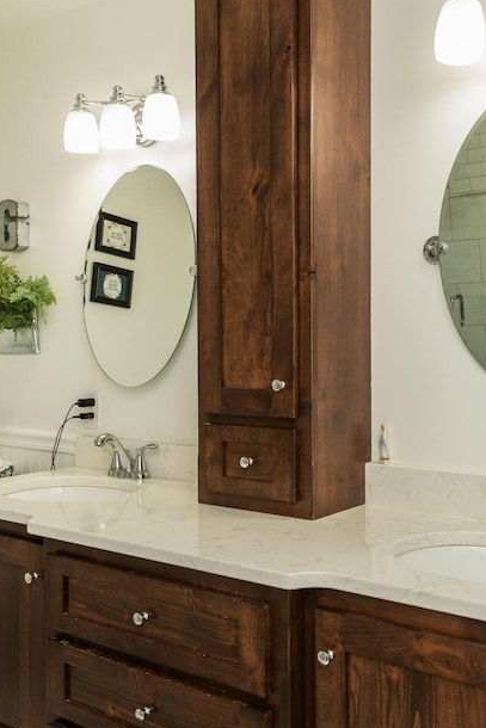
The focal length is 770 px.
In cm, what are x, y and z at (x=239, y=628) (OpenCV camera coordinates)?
(-1, 50, 142)

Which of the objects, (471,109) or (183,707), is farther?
(471,109)

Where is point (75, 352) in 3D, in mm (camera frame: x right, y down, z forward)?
(-609, -36, 2896)

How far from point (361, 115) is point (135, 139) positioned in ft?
2.85

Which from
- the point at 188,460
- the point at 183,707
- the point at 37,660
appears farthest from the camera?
the point at 188,460

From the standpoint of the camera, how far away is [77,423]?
2876 mm

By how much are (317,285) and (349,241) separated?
204mm

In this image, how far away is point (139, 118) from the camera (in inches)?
104

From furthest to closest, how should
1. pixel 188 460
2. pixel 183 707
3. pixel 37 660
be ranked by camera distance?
pixel 188 460 > pixel 37 660 > pixel 183 707

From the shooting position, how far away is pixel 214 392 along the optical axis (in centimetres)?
204

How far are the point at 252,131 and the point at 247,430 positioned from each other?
2.42ft

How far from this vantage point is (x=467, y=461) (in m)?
1.88

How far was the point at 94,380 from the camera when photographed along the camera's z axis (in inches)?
111

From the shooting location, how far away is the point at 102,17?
2.83 meters

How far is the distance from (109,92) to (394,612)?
2.14 m

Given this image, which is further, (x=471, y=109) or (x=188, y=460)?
(x=188, y=460)

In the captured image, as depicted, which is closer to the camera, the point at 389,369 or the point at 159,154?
the point at 389,369

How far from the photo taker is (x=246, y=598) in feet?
4.65

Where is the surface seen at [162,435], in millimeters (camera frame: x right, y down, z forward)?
(-265, 240, 2585)

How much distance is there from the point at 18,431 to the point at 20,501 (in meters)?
1.02

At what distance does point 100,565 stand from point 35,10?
216cm

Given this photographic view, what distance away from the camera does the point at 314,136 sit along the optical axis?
6.13 ft

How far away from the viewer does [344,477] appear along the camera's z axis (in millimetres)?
1943
